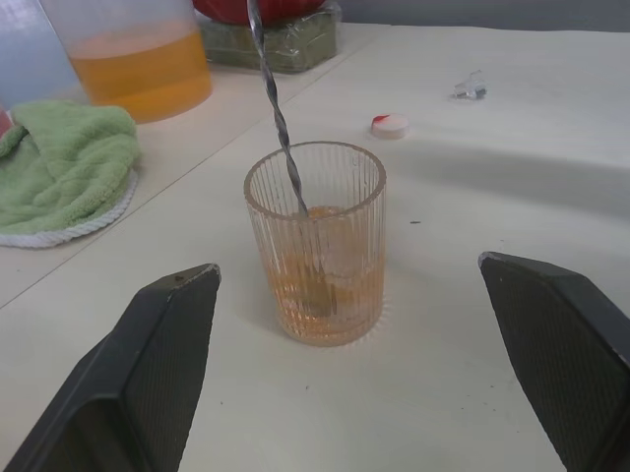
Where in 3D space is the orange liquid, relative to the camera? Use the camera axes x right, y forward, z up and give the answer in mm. (-194, 447, 189)
